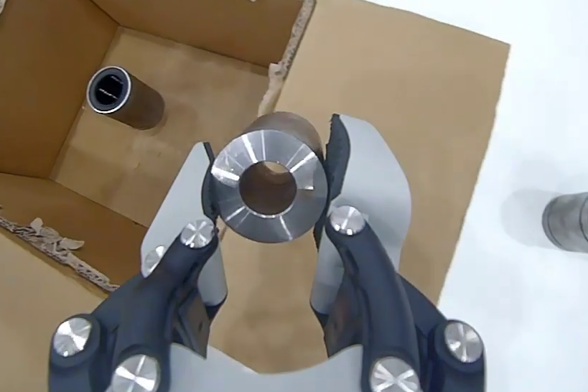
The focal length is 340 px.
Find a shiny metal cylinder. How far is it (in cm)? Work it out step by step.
Location: (268, 174)
Opposite edges: (212, 187), (324, 170)
Span in the image = sqrt((324 - 212)^2 + (187 - 170)^2) = 113 px
Physical span: about 3.4 cm
Distance = focal length * physical span / span in the image = 340 * 3.4 / 113 = 10.2 cm
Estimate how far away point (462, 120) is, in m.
0.187
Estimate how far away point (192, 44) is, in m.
0.415
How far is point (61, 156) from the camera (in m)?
0.427
